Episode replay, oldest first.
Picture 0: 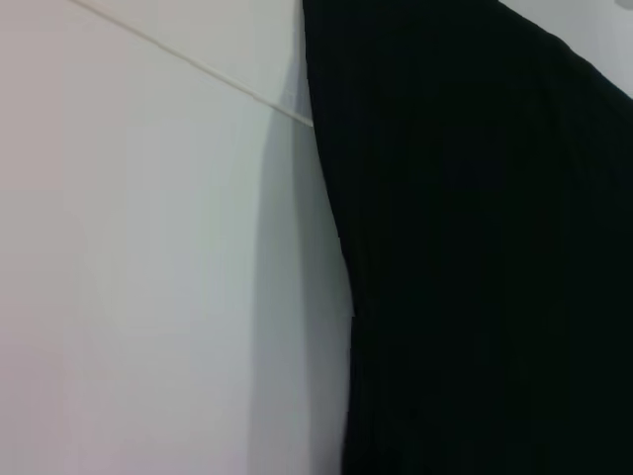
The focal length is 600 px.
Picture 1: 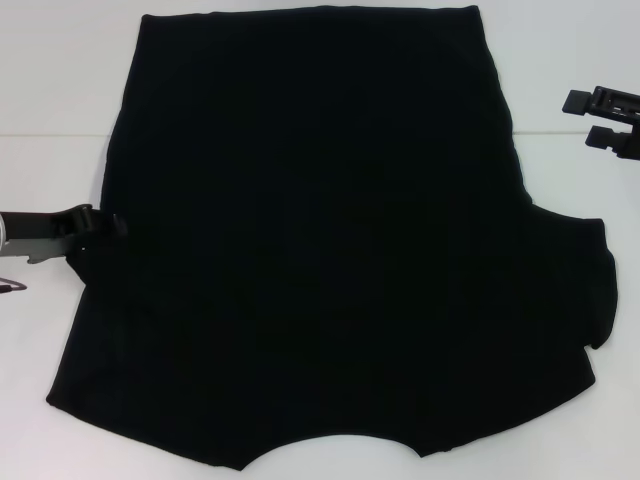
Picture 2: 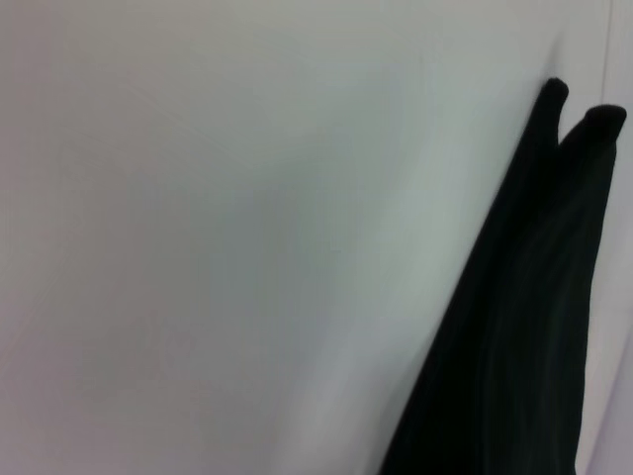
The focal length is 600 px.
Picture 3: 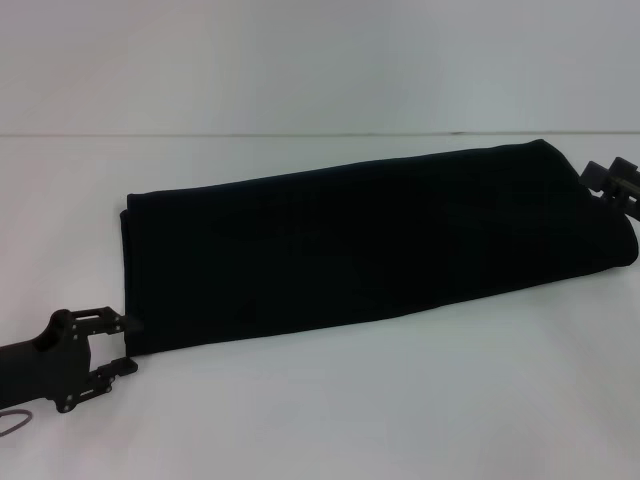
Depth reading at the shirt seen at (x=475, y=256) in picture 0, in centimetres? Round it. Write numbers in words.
thirty-three centimetres
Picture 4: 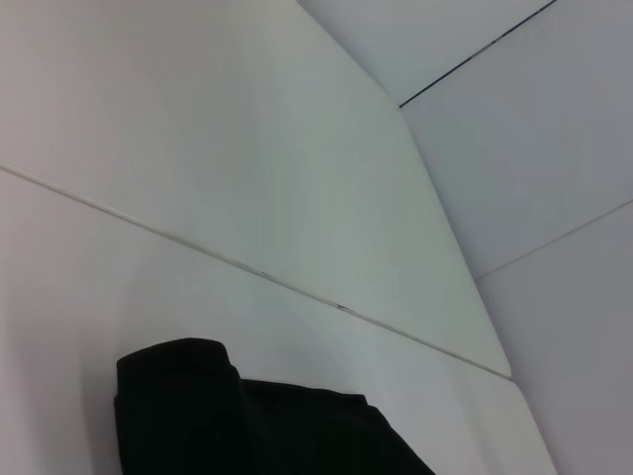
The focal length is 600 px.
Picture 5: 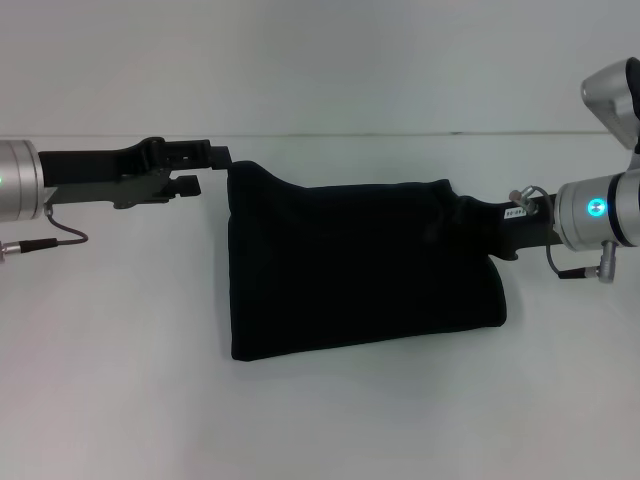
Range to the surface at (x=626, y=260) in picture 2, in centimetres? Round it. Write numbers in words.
eighty centimetres
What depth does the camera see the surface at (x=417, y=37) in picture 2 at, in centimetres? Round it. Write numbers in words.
fifteen centimetres
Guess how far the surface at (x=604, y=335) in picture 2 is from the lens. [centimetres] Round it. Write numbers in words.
seventy-nine centimetres
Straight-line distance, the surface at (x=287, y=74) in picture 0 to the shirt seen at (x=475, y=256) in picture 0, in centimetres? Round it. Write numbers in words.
fourteen centimetres
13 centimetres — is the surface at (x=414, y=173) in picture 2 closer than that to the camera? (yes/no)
no
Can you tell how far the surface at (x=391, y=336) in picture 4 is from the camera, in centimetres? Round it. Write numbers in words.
sixty-two centimetres
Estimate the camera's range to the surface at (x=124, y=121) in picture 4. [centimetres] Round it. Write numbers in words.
forty-three centimetres
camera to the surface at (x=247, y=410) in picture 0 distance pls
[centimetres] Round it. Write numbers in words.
twenty-one centimetres
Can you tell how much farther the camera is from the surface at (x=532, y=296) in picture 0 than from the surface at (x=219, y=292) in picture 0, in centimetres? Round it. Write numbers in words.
eleven centimetres
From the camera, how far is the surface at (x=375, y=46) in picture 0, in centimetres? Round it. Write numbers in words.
thirty-nine centimetres
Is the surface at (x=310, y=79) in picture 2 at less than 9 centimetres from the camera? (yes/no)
no
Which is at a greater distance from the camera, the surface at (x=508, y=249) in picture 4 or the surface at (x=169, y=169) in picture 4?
the surface at (x=508, y=249) in picture 4
